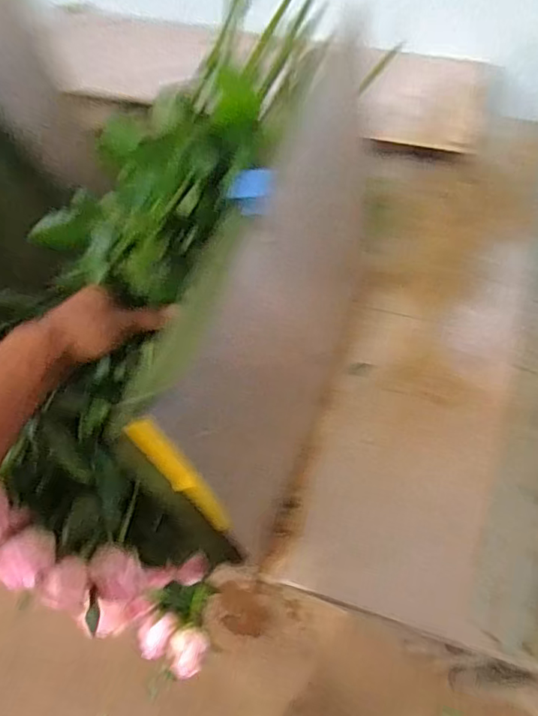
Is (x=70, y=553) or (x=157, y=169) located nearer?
(x=70, y=553)

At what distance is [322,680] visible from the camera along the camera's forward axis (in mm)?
1149

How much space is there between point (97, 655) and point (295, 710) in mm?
505

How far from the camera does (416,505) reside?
2.162ft

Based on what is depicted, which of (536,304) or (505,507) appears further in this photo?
(536,304)

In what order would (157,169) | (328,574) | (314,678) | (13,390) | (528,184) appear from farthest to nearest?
(314,678) > (528,184) > (328,574) > (157,169) > (13,390)

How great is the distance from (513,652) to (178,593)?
1.264 feet

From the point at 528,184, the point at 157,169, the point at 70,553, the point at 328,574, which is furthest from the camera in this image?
the point at 528,184

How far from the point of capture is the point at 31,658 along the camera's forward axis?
124.5 centimetres

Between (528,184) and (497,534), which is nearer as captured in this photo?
(497,534)

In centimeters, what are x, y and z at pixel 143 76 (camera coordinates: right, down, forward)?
(-26.0, -58.2, 119.6)

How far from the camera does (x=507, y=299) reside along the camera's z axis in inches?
32.70

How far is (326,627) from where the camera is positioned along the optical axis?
48.77 inches

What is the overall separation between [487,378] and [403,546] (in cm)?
27.6

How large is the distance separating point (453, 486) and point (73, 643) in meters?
1.093

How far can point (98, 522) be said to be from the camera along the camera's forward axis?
448 millimetres

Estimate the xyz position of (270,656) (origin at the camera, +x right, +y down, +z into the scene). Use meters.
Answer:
(0.004, 0.748, 1.247)

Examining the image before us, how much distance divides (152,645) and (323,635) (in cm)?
86.0

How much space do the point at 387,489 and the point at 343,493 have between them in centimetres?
5.8

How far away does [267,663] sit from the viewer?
1241mm

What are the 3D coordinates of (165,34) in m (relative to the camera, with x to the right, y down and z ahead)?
(-0.209, -0.651, 1.174)

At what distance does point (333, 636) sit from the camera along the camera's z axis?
118.7cm

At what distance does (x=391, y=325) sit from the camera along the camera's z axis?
0.824 m
